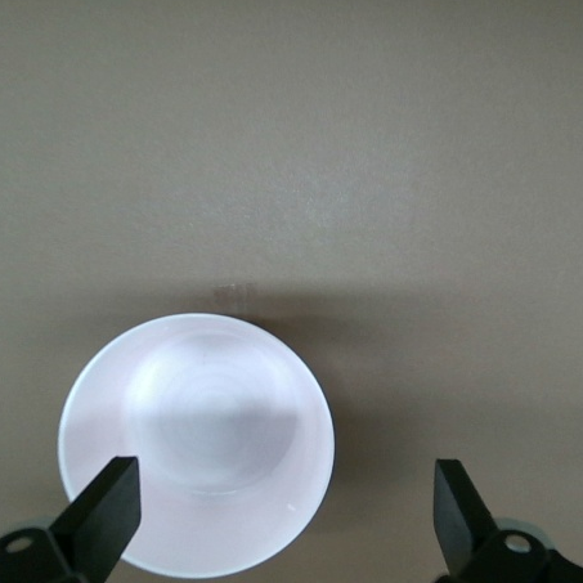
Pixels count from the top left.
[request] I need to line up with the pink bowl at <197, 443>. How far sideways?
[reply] 54 millimetres left.
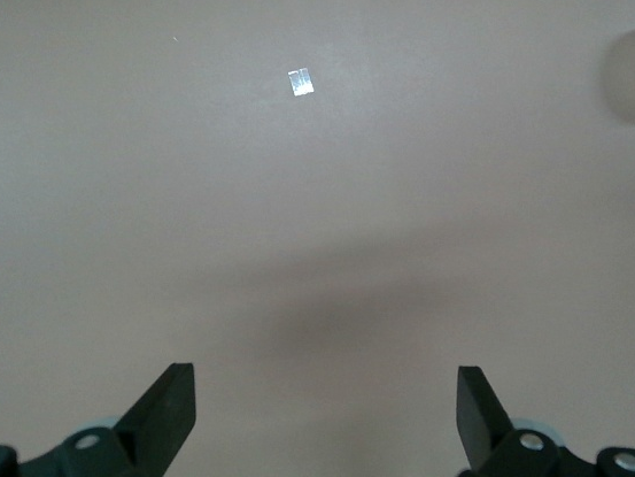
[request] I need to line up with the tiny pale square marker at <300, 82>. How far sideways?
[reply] 60 millimetres left.
